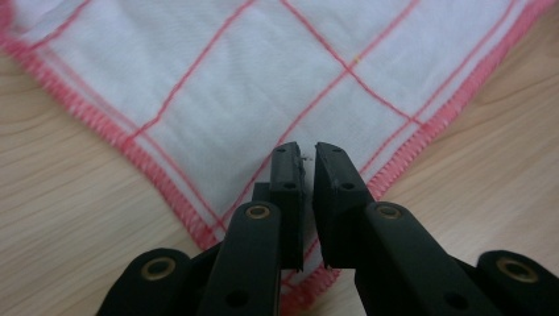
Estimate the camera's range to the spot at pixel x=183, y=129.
It's about 0.103 m away.
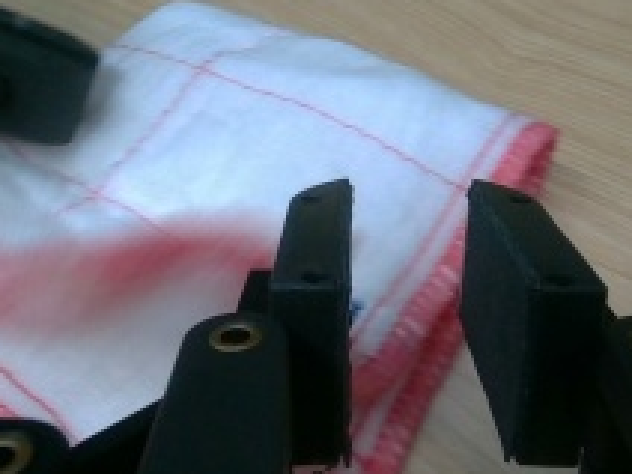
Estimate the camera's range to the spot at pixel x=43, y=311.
It's about 0.168 m away.
